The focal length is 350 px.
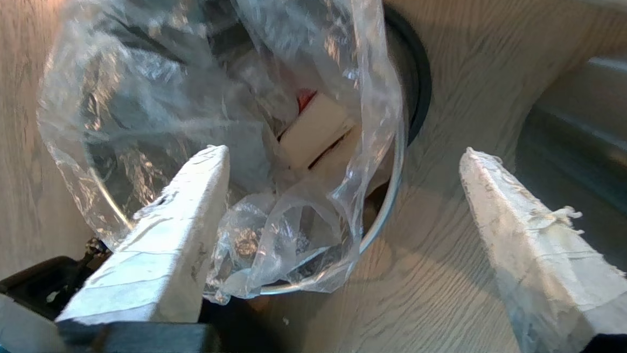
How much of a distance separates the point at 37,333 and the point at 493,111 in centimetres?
59.7

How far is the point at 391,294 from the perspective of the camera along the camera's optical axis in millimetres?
545

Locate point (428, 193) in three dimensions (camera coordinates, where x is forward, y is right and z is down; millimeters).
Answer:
(485, 162, 23)

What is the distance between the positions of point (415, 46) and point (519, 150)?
0.595 ft

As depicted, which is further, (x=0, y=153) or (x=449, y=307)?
(x=0, y=153)

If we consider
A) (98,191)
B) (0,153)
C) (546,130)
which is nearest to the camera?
(98,191)

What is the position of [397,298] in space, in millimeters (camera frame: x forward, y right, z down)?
(544, 132, 191)

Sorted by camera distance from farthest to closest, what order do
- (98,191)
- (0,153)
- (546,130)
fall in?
1. (0,153)
2. (546,130)
3. (98,191)

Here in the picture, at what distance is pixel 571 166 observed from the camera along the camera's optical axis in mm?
307

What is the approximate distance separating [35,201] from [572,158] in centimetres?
88.6

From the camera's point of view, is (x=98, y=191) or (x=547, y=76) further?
(x=547, y=76)

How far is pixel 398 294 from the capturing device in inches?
21.33

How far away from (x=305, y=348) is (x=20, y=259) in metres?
0.652

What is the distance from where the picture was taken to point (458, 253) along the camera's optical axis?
0.497 meters

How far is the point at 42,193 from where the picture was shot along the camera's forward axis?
0.689 m

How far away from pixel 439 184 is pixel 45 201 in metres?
0.739

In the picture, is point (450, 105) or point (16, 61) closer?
point (450, 105)

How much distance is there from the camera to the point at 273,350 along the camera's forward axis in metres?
0.625

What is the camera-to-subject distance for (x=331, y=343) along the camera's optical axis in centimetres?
59.9

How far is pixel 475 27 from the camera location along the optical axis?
41.3 centimetres

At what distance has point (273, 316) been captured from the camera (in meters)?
0.623

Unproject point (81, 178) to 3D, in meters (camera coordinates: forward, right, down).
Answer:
(0.222, -0.147, 0.001)

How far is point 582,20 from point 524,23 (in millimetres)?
58
